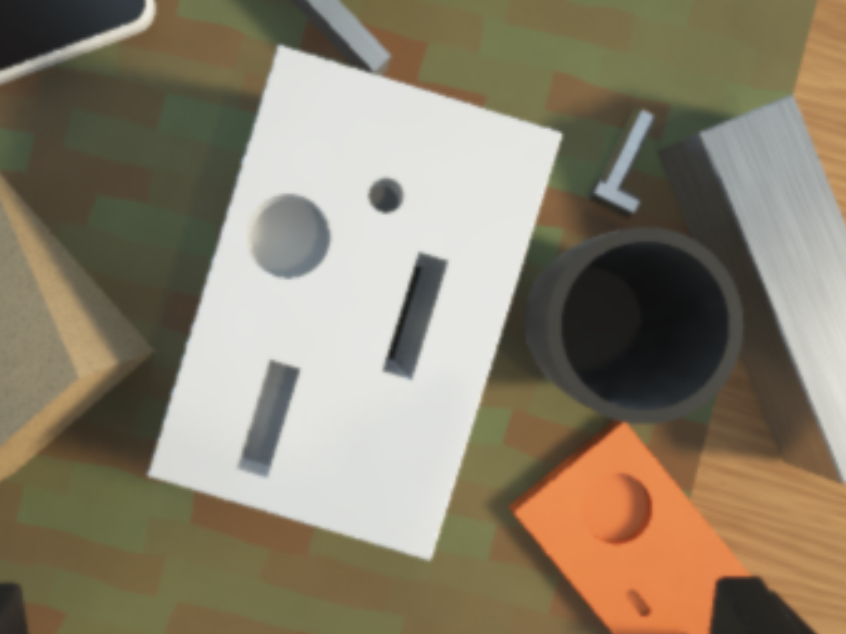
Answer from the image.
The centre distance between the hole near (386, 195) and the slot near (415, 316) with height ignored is 3.6 centimetres.
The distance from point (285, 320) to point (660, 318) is 14.6 centimetres.
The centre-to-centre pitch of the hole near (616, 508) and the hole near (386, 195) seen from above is 14.2 centimetres.
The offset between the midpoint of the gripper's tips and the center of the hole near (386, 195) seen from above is 7.8 centimetres.
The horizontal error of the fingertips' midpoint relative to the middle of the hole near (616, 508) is 10.7 centimetres.
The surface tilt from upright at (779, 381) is 0°.
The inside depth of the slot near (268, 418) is 1.8 centimetres.
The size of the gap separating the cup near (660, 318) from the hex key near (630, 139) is 1.6 centimetres.
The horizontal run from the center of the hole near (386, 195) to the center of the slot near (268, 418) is 7.4 centimetres.
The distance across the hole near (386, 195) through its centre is 1.1 centimetres.
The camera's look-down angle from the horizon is 84°.
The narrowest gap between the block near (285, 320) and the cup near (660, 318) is 1.4 centimetres.
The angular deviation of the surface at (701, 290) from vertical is 2°.
